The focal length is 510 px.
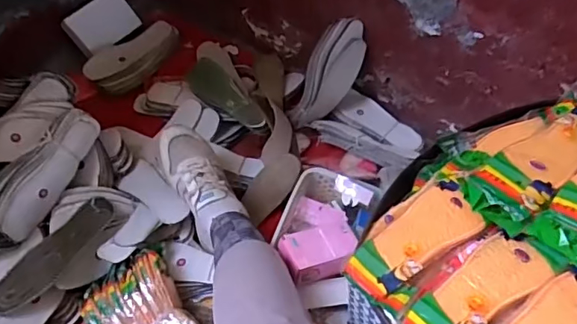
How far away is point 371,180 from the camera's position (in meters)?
0.872

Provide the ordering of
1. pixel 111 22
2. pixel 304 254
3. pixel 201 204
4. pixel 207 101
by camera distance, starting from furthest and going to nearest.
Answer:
pixel 111 22 > pixel 207 101 > pixel 201 204 > pixel 304 254

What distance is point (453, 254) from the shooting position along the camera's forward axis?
1.823 ft

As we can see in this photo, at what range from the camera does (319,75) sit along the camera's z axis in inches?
38.65

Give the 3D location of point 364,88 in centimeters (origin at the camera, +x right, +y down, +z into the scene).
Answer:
(16.1, -15.5, 107.2)

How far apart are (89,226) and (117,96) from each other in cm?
40.8

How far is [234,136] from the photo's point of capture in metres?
1.028

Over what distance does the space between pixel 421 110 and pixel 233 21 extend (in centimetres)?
49.6

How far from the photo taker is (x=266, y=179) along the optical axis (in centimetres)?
90.6

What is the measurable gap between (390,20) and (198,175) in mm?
451

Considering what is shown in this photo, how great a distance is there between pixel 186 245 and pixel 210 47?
52.0cm

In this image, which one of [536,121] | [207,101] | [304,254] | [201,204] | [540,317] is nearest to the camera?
[540,317]

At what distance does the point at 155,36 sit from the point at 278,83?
31.5cm

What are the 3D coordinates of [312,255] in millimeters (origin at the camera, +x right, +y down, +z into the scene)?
(35, 137, 742)

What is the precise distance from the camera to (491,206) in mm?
553

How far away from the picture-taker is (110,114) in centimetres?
114.8

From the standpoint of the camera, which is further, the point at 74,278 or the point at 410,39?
the point at 410,39

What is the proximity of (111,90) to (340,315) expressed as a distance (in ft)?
2.393

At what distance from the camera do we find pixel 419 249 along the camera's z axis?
0.548 metres

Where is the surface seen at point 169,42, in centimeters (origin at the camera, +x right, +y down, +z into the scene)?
(-28.1, -28.2, 120.5)

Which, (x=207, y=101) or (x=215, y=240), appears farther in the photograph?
(x=207, y=101)

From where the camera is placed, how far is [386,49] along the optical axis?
39.11 inches

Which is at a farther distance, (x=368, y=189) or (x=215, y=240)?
(x=368, y=189)
